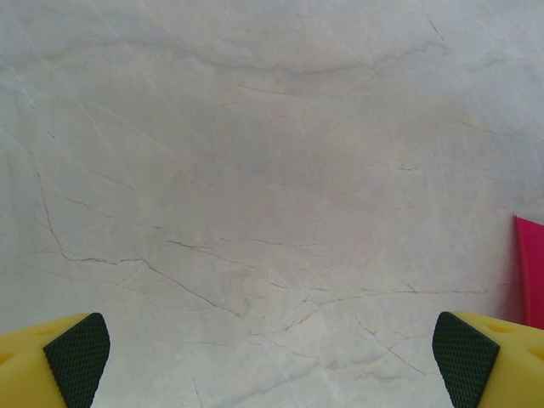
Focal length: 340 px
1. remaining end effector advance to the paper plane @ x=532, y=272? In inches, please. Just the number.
5
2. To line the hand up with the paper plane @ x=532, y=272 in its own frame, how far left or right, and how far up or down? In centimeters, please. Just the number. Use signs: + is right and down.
(+19, +7)
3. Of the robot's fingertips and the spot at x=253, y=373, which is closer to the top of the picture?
the robot's fingertips
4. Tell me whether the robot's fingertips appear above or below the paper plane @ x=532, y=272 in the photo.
below
